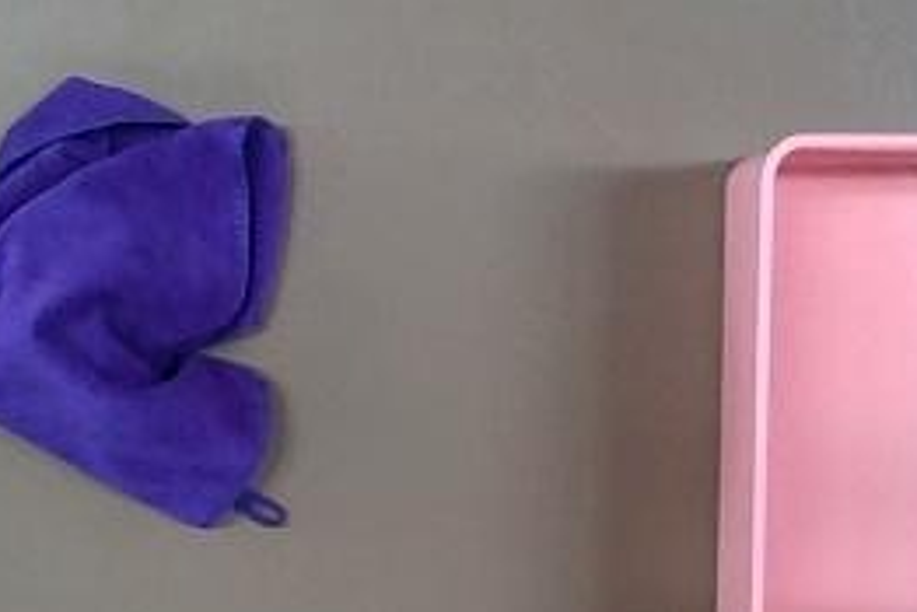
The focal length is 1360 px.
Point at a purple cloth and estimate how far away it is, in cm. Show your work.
Pixel: (117, 246)
Endpoints: (100, 478), (108, 90)
Size in pixels = √((108 − 100)² + (478 − 90)²) = 388 px
Actual size ≈ 15.6 cm
Depth = focal length × actual size / size in pixels = 1360 × 15.6 / 388 = 54.7 cm
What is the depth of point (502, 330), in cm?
56.8
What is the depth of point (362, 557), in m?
0.583
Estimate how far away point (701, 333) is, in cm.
56.7
